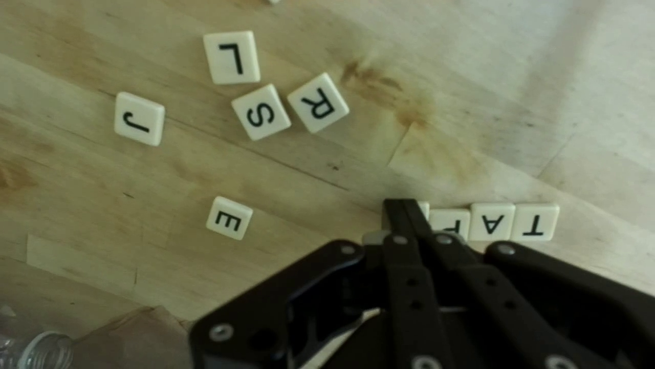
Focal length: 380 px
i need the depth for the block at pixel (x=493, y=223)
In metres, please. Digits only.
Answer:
0.17
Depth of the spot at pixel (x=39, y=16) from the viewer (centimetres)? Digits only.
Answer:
14
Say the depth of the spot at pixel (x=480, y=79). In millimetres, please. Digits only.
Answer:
144
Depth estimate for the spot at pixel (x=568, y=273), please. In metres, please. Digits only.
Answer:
0.11
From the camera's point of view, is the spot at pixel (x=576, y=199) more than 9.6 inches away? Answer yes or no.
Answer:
No.
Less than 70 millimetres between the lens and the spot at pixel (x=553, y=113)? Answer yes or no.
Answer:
No.
